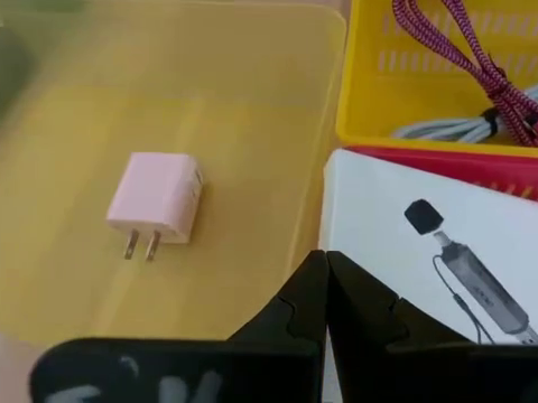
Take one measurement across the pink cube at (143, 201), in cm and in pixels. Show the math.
Actual size ≈ 4.2 cm
Edges: (115, 194), (194, 216)
Size in the image = √((194 - 115)² + (216 - 194)²) = 82 px
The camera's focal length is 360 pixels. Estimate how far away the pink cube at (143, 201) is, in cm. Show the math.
Depth = focal length · actual size / size in the image = 360 · 4.2 / 82 = 18.4 cm
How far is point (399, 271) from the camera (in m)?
0.13
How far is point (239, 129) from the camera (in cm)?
24.0
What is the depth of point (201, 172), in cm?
21.2
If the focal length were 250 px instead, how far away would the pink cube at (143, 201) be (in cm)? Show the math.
Depth = focal length · actual size / size in the image = 250 · 4.2 / 82 = 12.8 cm
